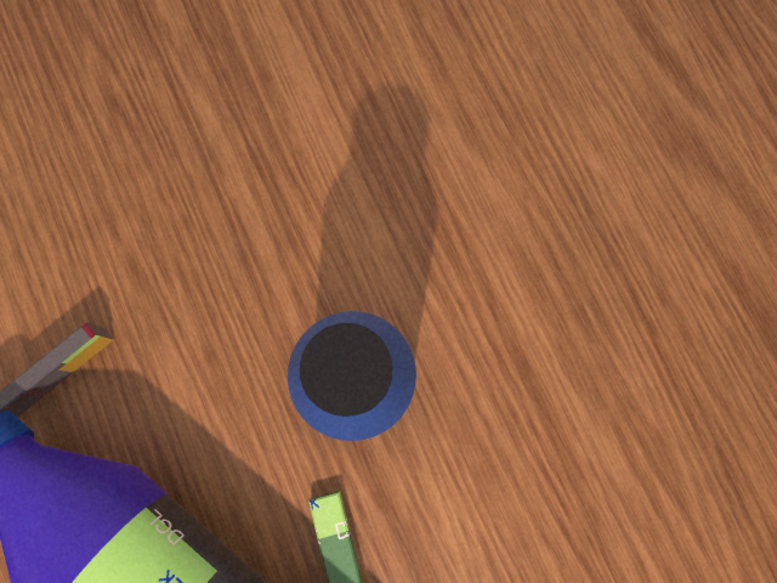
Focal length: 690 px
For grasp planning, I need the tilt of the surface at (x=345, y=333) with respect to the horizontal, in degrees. 0
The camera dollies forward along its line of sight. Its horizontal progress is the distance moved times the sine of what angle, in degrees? 10
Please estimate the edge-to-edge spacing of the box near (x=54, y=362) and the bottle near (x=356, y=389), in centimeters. 10
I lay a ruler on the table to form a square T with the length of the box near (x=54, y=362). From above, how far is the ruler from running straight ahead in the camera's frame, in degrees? 41
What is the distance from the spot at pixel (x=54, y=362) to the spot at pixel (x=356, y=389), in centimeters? 17
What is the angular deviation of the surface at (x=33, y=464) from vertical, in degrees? 43
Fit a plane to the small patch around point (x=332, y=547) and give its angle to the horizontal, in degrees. 0
